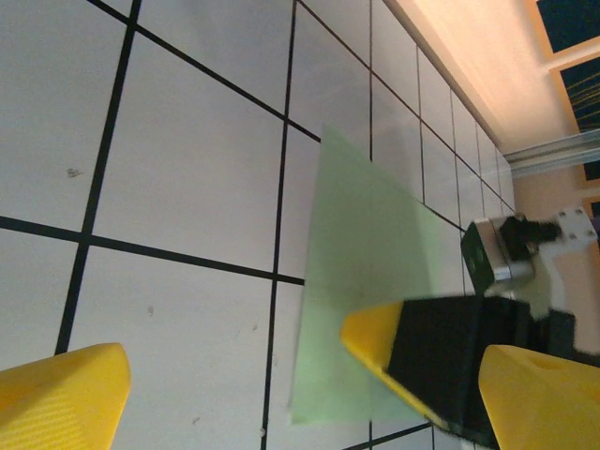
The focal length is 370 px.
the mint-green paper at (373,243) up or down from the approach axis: down
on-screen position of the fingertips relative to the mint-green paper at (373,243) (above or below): below
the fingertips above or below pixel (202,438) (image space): above
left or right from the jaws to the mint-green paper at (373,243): right
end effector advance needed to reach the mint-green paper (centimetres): 18.8
